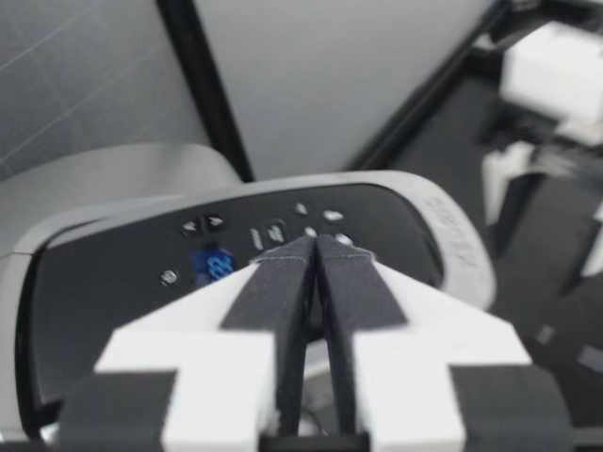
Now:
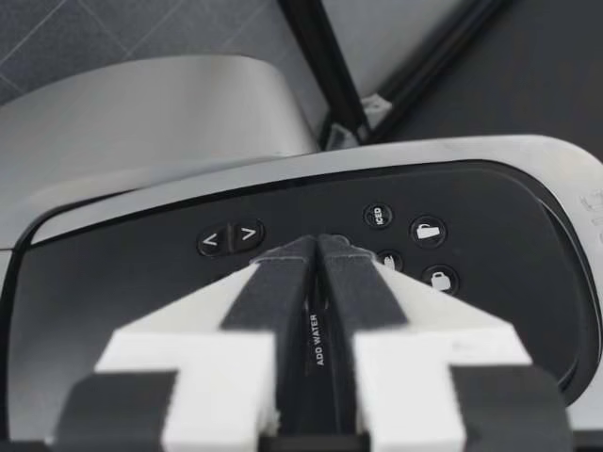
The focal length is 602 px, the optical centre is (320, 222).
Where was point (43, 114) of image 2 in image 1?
[51, 176]
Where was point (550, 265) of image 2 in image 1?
[410, 231]
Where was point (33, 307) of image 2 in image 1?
[51, 284]
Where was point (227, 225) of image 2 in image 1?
[200, 217]
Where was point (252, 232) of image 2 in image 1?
[218, 222]
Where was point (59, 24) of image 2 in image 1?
[52, 135]
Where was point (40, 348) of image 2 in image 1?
[57, 307]
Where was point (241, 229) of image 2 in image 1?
[210, 218]
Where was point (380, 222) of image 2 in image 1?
[302, 213]
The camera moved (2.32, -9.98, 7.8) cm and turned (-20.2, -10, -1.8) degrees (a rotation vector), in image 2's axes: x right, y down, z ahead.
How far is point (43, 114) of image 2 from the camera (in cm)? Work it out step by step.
Same point in image 1: (51, 176)
Lens distortion: small
With the camera's turn undone = (51, 176) rotated by (20.2, 10, 1.8) degrees = (156, -51)
Parallax in y = -51 − 114 = -165 px
Pixels from centre = -51 − 222 = -273 px
Depth = (focal length × move down − pixels from centre × move ahead) ÷ parallax = (602 × (-9.98) − (-273) × 7.8) ÷ (-165) = (-6007.96 − (-2129.4)) ÷ (-165) = -3878.56 ÷ (-165) = 23.5 cm
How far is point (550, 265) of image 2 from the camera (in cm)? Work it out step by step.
Same point in image 1: (410, 231)
Lens distortion: small
With the camera's turn undone = (410, 231) rotated by (20.2, 10, 1.8) degrees = (535, 11)
Parallax in y = 11 − 265 = -254 px
Pixels from centre = 11 − 222 = -211 px
Depth = (focal length × move down − pixels from centre × move ahead) ÷ parallax = (602 × (-9.98) − (-211) × 7.8) ÷ (-254) = (-6007.96 − (-1645.8)) ÷ (-254) = -4362.16 ÷ (-254) = 17.2 cm
